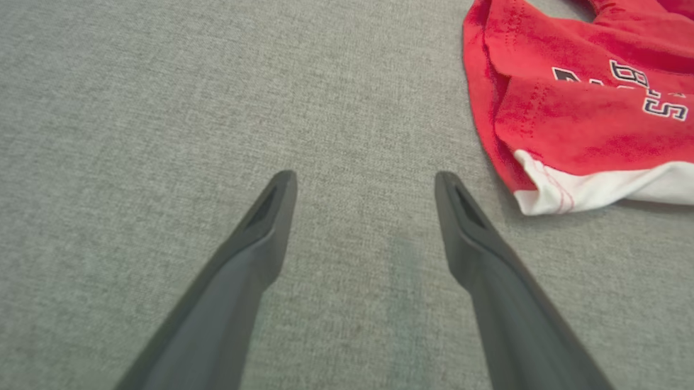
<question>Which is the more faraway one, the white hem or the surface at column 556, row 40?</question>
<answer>surface at column 556, row 40</answer>
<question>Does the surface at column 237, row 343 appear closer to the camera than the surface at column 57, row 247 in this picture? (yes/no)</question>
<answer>Yes</answer>
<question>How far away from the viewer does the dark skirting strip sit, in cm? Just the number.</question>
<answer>Not in view</answer>
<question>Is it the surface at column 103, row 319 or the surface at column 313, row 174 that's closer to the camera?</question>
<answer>surface at column 103, row 319</answer>
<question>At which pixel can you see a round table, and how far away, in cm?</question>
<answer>Can't see any round table</answer>
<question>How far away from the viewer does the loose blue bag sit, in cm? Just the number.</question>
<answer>No loose blue bag in view</answer>
